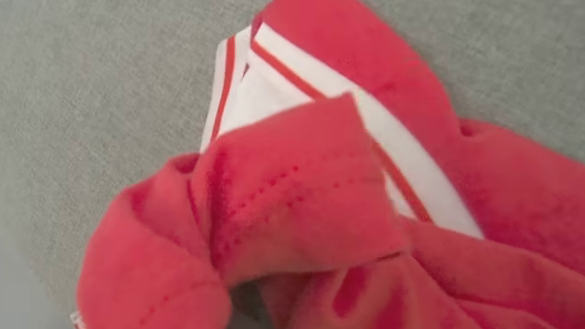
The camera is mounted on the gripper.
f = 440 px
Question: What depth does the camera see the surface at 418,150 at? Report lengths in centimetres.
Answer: 14.1 cm or so.

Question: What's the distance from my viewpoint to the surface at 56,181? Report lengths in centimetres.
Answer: Around 22.5 cm.

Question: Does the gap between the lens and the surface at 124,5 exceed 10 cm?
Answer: Yes.

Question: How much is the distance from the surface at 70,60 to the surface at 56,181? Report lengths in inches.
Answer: approx 2.8 in

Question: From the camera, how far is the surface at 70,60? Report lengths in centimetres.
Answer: I'd say 23.3 cm.

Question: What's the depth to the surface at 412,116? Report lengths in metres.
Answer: It's roughly 0.144 m from the lens.

